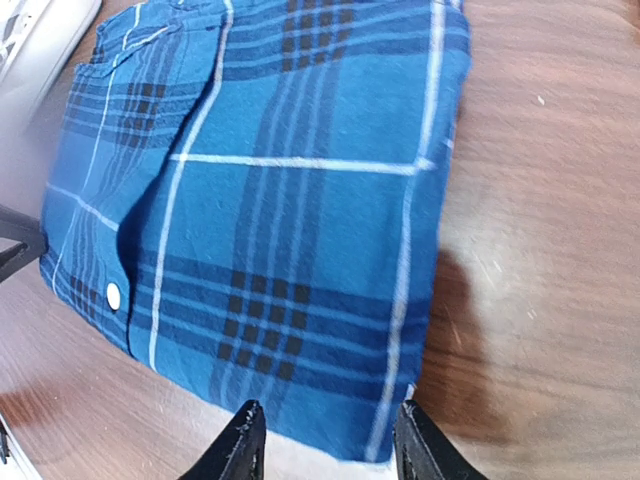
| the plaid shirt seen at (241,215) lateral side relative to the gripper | left |
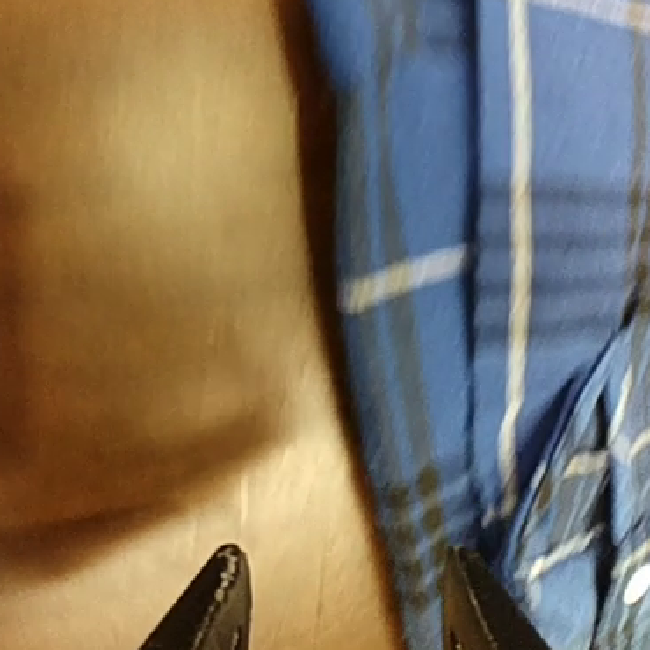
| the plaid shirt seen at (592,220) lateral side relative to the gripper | right |
